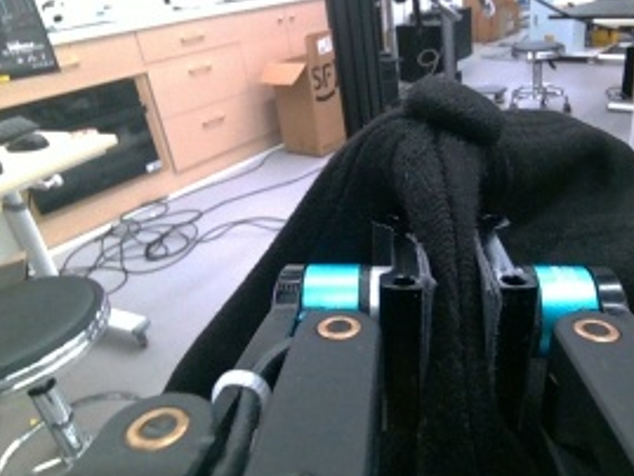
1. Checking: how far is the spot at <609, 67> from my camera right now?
about 3.895 metres
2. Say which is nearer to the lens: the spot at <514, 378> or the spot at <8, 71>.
the spot at <514, 378>
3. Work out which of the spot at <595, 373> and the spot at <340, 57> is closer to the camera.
the spot at <595, 373>
